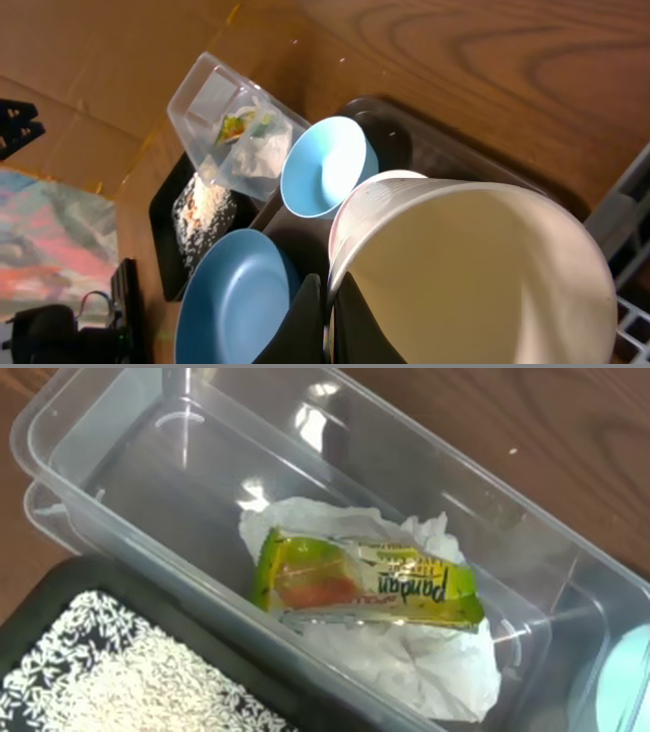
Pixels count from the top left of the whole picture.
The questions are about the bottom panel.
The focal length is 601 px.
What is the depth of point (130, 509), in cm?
37.0
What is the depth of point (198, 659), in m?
0.354
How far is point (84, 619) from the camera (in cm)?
34.7
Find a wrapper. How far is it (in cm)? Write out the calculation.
Position in the image: (369, 584)
Edges: (256, 570), (478, 599)
Size in pixels = √((478 - 256)² + (599 - 570)²) = 224 px
Real size ≈ 13.3 cm
Distance from the camera = focal length × real size / size in pixels = 601 × 13.3 / 224 = 35.7 cm
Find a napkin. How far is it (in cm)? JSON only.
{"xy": [440, 654], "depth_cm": 36.0}
